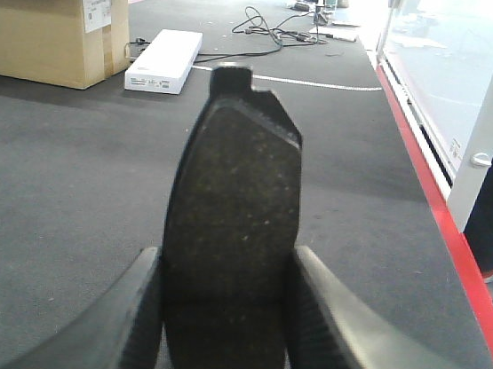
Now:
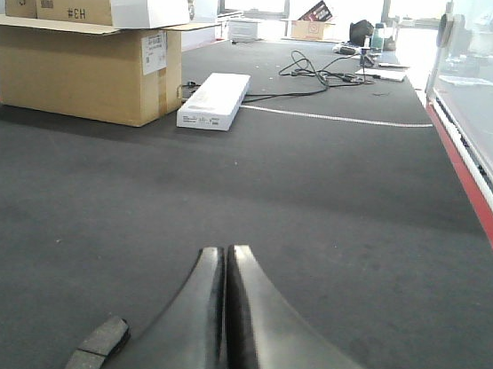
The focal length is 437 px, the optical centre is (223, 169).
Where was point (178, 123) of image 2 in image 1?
[126, 86]
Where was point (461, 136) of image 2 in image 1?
[408, 99]
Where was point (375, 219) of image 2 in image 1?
[324, 188]
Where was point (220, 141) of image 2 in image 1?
[171, 106]
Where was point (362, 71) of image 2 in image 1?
[316, 29]
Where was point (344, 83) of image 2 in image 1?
[297, 43]
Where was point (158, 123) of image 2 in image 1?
[104, 85]
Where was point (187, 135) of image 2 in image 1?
[136, 98]
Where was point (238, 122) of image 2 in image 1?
[190, 85]
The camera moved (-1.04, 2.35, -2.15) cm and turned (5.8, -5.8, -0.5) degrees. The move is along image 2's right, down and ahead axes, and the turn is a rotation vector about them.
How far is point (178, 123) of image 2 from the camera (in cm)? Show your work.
In image 1: (126, 86)
Lens distortion: small
Corrected for the turn = (126, 86) rotated by (-5.8, 5.8, 0.5) degrees = (173, 132)
Parallax in y = 132 - 123 = 9 px, too small to triangulate
Depth by eye ≈ 116.5 cm
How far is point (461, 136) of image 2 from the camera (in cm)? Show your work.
In image 1: (408, 99)
Lens distortion: small
Corrected for the turn = (408, 99) rotated by (-5.8, 5.8, 0.5) degrees = (461, 143)
Parallax in y = 143 - 136 = 7 px, too small to triangulate
Depth by eye ≈ 118.4 cm
